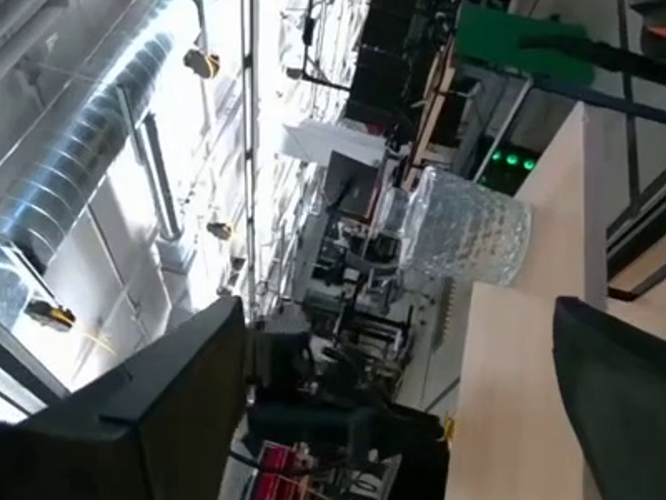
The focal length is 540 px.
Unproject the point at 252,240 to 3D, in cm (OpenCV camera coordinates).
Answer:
(-56.6, -6.8, 386.9)

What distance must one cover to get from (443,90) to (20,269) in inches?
85.92

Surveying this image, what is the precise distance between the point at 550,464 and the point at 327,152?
2873 millimetres

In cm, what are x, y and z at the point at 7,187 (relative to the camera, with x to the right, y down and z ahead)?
(-157.9, -30.6, 268.9)

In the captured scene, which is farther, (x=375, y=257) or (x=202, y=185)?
(x=202, y=185)

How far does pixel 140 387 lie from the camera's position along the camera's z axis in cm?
6.8

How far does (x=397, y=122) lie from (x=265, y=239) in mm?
1569

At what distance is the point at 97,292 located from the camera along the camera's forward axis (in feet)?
11.774

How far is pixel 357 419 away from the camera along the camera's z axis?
57.7 centimetres

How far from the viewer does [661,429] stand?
0.222ft

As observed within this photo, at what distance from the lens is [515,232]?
342mm

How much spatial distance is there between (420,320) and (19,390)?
2221 mm

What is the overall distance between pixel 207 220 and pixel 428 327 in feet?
5.812

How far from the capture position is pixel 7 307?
8.880 feet

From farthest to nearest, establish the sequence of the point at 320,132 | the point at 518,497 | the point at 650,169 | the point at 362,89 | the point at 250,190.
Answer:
the point at 250,190, the point at 320,132, the point at 362,89, the point at 650,169, the point at 518,497

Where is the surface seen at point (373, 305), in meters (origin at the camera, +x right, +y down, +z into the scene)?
(0.260, 0.345, 3.380)

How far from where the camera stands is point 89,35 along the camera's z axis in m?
3.145

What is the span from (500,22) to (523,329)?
178.2cm

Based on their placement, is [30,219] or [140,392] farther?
[30,219]

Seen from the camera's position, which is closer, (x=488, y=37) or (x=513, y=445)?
(x=513, y=445)

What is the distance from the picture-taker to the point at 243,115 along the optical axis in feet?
12.668

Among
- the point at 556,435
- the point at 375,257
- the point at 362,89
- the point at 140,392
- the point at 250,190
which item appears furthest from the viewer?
the point at 250,190

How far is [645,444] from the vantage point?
72 mm
